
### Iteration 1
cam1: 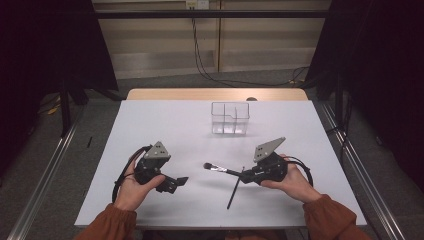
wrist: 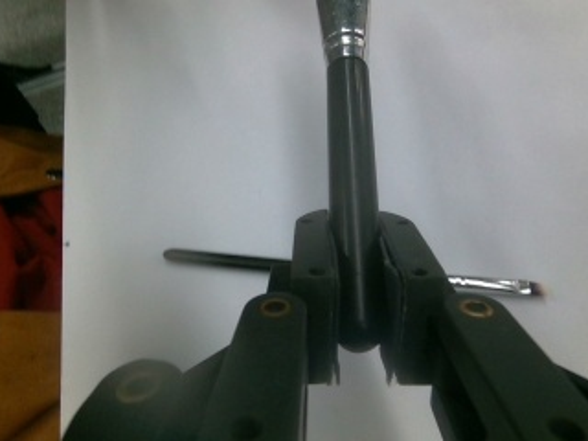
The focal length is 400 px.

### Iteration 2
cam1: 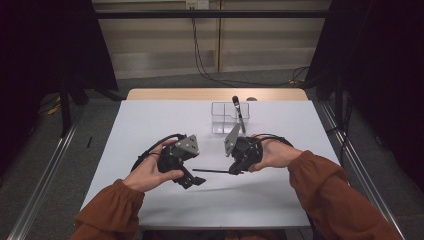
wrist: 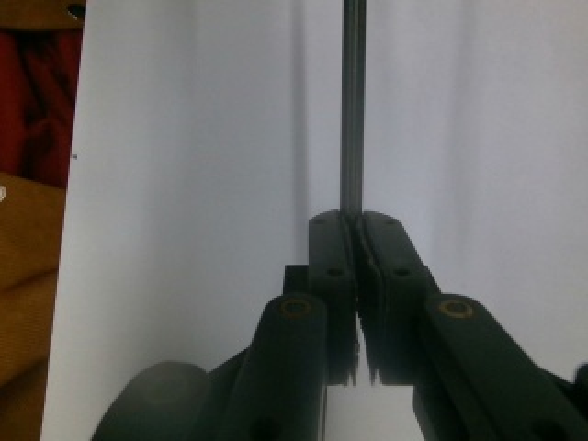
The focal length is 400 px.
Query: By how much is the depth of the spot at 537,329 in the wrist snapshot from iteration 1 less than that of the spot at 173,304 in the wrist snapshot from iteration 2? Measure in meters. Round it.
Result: 0.04 meters
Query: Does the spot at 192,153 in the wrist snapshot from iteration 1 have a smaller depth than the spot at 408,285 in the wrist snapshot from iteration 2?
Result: No
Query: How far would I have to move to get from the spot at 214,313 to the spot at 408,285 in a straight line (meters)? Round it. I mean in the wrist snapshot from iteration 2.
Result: 0.12 meters
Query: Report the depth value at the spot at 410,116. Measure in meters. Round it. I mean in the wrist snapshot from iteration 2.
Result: 0.17 meters
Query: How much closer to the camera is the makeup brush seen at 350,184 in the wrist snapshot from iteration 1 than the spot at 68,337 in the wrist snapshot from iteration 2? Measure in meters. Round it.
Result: 0.10 meters
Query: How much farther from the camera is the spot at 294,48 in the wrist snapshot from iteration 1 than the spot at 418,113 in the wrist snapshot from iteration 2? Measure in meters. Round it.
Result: 0.05 meters
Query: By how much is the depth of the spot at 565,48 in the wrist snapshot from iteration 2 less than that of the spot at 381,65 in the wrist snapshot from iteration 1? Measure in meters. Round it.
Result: 0.04 meters
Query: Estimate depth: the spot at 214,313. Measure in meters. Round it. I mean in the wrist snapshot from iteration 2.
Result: 0.18 meters
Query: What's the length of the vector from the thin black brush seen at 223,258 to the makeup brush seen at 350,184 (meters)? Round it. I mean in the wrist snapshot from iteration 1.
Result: 0.09 meters
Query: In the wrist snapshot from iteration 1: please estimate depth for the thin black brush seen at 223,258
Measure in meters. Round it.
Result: 0.17 meters
